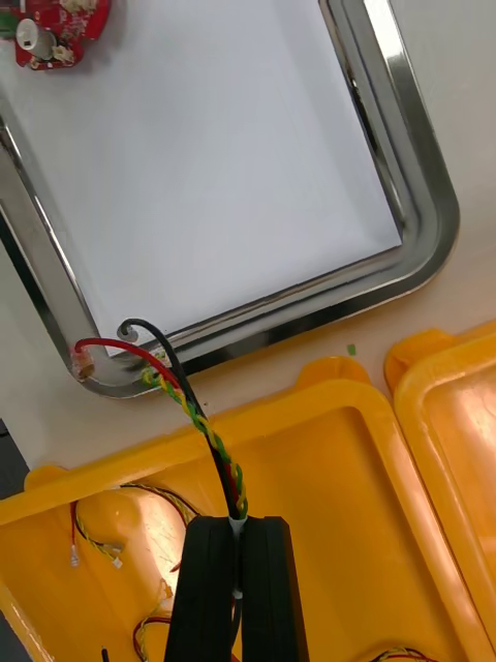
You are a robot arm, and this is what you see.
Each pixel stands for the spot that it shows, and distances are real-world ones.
[request] How far from the point at (247, 171) is the point at (53, 193)?
[reply] About 13.5 centimeters apart.
[request] Checking: how far is the point at (178, 252) from my camera right now?
[reply] Around 27.2 centimeters.
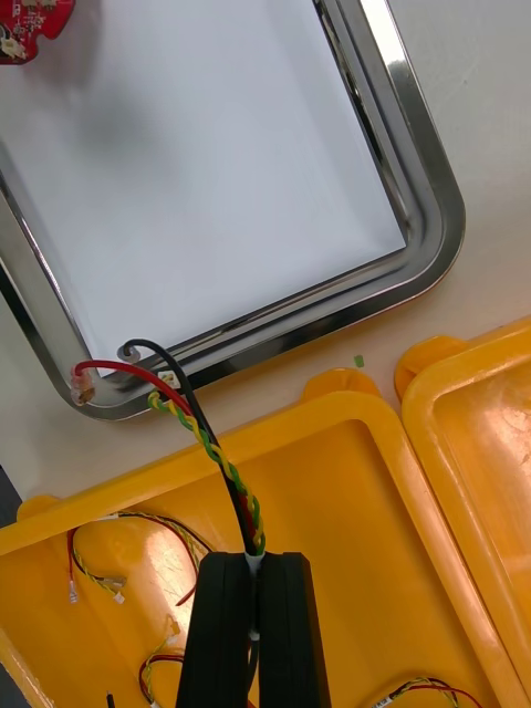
[request] How far from the point at (336, 154) is the point at (326, 575)?
[reply] About 28.0 centimeters apart.
[request] Checking: how far is the point at (154, 646) from my camera right now?
[reply] Around 35.0 centimeters.
